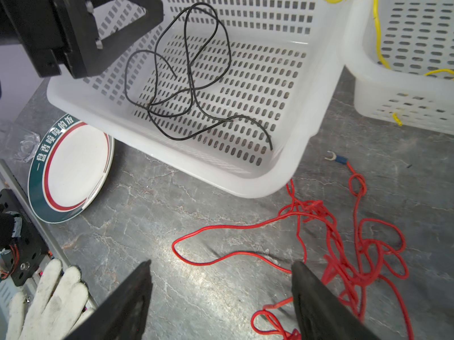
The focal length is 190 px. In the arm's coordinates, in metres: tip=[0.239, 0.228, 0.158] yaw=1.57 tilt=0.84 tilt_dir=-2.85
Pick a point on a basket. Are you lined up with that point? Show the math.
Basket: at (436, 33)
Spot straight below the gripper: (257, 249)
Gap right in the image ≈ 0.224 m
Gap up in the image ≈ 0.220 m
Image right, in the arm's axes = (cos(yaw), sin(yaw)) = (cos(1.57), sin(1.57)) = (0.001, 1.000)
Image up, in the arm's axes = (-sin(yaw), cos(yaw)) = (-1.000, 0.001)
Move = gap right × image right + gap up × image up = 0.224 × (0.001, 1.000) + 0.220 × (-1.000, 0.001) = (-0.220, 0.224) m
Goal = tip + move = (0.239, 0.228) + (-0.220, 0.224) = (0.019, 0.452) m
Distance to move = √((-0.220)² + 0.224²) = 0.314 m
Lined up (within 0.02 m)? 0.314 ≥ 0.02, so no
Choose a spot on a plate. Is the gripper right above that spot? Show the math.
Plate: at (71, 163)
Spot straight below the gripper: (257, 249)
Gap right in the image ≈ -0.338 m
Gap up in the image ≈ 0.136 m
Image right, in the arm's axes = (cos(yaw), sin(yaw)) = (cos(1.57), sin(1.57)) = (0.001, 1.000)
Image up, in the arm's axes = (-sin(yaw), cos(yaw)) = (-1.000, 0.001)
Move = gap right × image right + gap up × image up = -0.338 × (0.001, 1.000) + 0.136 × (-1.000, 0.001) = (-0.136, -0.338) m
Goal = tip + move = (0.239, 0.228) + (-0.136, -0.338) = (0.103, -0.110) m
Distance to move = √((-0.136)² + (-0.338)²) = 0.364 m
Lined up (within 0.02 m)? 0.364 ≥ 0.02, so no
